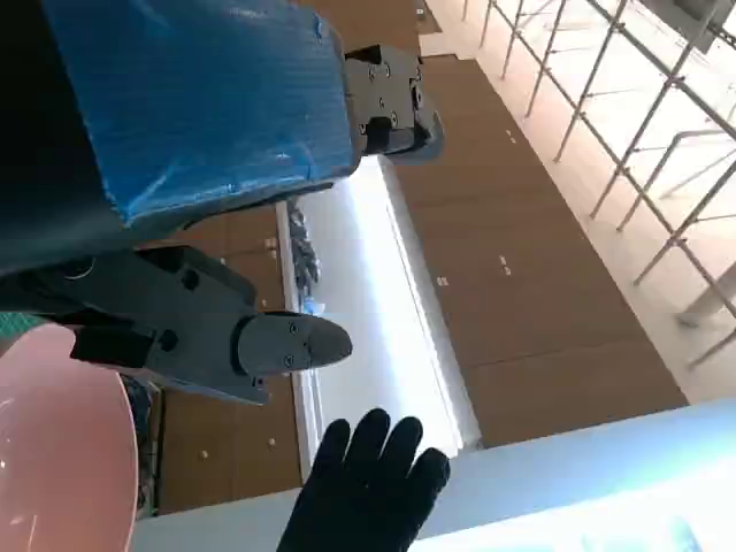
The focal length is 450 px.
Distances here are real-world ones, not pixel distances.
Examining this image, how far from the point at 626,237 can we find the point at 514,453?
2191 mm

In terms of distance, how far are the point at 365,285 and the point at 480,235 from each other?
2.143 ft

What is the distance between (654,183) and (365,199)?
182.3 centimetres

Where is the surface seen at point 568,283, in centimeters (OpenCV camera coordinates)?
(97.3, 2.1, 216.2)

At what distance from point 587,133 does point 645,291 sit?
128.0cm

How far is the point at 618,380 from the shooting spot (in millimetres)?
1899

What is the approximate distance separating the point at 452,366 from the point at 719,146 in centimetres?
231.1

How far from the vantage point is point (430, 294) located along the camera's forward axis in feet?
7.130

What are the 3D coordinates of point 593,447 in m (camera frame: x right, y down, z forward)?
(0.543, 0.403, 1.068)

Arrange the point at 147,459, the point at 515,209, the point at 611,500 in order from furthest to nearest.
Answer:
1. the point at 515,209
2. the point at 147,459
3. the point at 611,500

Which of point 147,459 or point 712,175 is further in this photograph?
point 712,175

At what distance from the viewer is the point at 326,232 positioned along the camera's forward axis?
97.74 inches

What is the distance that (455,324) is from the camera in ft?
6.793

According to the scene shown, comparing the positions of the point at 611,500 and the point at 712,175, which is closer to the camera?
the point at 611,500

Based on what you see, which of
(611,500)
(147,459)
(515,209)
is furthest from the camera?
(515,209)

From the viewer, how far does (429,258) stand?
2.274m

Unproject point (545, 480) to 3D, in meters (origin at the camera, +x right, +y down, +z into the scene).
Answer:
(0.404, 0.453, 1.008)

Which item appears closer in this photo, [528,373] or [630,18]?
[528,373]

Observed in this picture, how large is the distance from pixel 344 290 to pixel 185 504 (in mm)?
1133

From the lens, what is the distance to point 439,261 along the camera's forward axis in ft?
7.417

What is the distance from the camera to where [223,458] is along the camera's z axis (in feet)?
5.833

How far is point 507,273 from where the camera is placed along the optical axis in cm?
220.4

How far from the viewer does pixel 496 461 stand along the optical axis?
1.034 meters
